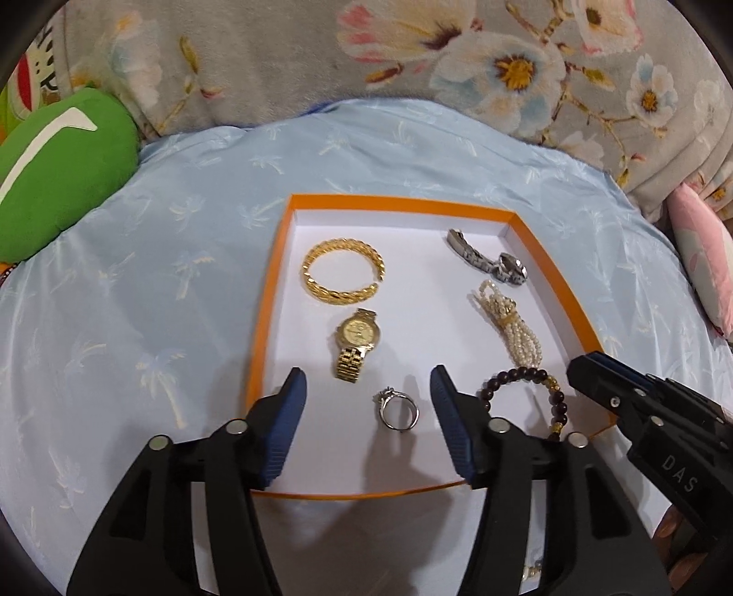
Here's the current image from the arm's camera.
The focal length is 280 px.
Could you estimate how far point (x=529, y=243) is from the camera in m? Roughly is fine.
roughly 0.22 m
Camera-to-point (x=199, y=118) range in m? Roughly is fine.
roughly 0.32 m
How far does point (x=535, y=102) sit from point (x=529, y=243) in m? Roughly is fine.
roughly 0.31 m
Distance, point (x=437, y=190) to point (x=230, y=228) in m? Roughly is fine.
roughly 0.22 m
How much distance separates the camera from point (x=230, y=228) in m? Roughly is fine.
roughly 0.22 m
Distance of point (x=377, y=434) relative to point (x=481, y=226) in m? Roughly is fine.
roughly 0.20 m
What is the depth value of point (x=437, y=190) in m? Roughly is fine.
roughly 0.29 m
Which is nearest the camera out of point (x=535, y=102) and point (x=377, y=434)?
point (x=377, y=434)
